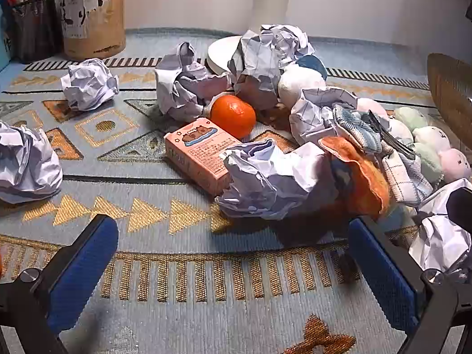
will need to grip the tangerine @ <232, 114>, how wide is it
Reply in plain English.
That'd be about 3.7 cm.
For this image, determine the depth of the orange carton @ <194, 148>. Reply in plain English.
Estimated at 19.5 cm.
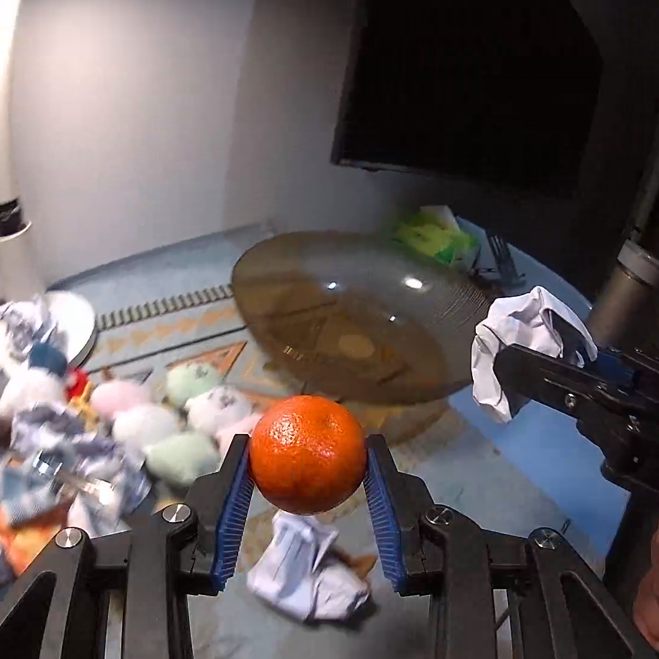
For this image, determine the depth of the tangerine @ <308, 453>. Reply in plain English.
Estimated at 10.0 cm.
